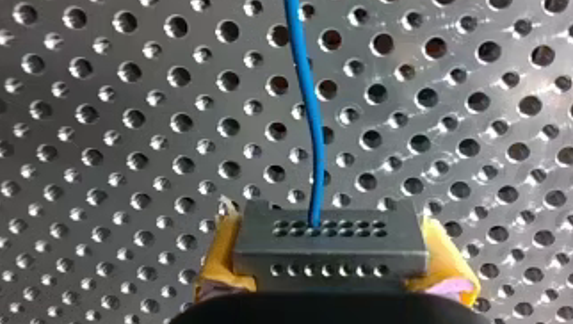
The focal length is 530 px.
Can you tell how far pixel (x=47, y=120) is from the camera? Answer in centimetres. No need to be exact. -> 24 centimetres.
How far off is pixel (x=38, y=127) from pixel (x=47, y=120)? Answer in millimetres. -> 6 millimetres.
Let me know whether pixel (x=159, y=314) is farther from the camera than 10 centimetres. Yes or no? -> Yes.
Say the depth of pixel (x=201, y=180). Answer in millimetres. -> 241 millimetres.
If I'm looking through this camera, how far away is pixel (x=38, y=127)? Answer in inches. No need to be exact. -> 9 inches.
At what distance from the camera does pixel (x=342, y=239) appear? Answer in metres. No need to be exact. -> 0.12 metres.
